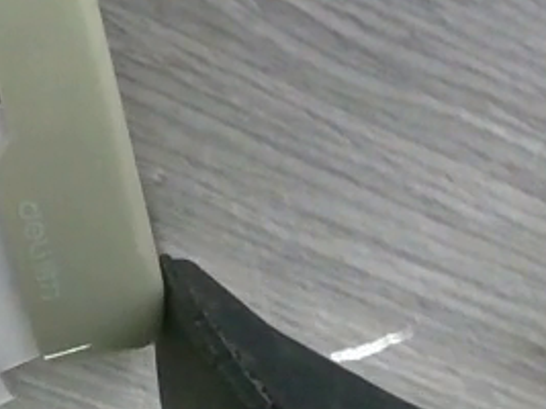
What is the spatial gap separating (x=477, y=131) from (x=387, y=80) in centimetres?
2.0

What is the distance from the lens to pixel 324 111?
6.33 inches

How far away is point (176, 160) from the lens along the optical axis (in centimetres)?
15.3

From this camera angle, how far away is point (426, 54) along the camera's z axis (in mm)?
165

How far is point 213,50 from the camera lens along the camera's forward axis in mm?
151

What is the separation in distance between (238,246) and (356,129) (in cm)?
2.9

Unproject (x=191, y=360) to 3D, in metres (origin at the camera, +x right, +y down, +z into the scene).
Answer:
(-0.011, 0.020, 0.115)

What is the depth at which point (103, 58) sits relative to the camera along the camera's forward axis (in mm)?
114

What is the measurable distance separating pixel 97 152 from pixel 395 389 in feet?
0.289

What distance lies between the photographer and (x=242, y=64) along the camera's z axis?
15.3cm

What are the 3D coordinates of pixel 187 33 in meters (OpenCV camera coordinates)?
(-0.015, -0.029, 0.149)

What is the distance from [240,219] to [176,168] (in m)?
0.015

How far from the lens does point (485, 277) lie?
18.1cm

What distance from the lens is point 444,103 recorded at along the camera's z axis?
169 mm

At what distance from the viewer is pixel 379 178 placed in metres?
0.168

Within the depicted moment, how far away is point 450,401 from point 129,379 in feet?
0.208

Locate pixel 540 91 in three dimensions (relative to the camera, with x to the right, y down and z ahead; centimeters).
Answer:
(4.6, -2.1, 17.5)

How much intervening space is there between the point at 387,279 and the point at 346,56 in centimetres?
4.2
